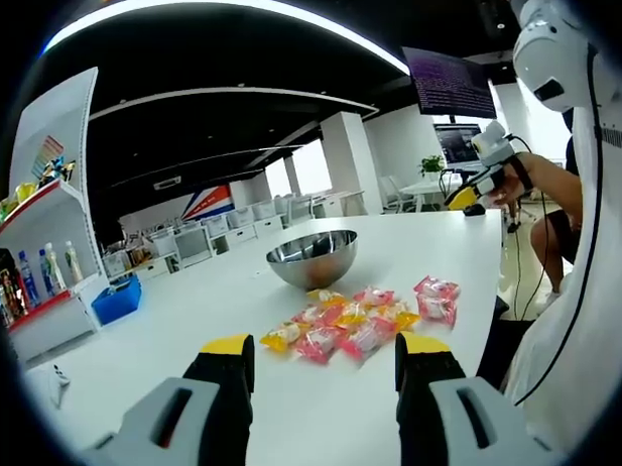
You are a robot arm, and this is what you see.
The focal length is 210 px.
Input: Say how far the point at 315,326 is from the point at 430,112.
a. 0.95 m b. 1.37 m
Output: a. 0.95 m
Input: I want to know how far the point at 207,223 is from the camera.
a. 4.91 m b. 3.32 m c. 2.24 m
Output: c. 2.24 m
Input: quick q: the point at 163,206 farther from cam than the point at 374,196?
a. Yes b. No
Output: a. Yes
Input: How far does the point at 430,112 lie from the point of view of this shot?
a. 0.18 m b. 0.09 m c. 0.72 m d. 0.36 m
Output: c. 0.72 m
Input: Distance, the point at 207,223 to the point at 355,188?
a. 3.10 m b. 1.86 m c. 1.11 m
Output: a. 3.10 m
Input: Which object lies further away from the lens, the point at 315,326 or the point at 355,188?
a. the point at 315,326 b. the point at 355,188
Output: b. the point at 355,188
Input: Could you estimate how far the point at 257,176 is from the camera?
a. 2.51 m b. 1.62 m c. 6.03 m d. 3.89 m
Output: c. 6.03 m
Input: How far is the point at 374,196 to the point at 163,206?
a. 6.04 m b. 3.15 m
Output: a. 6.04 m
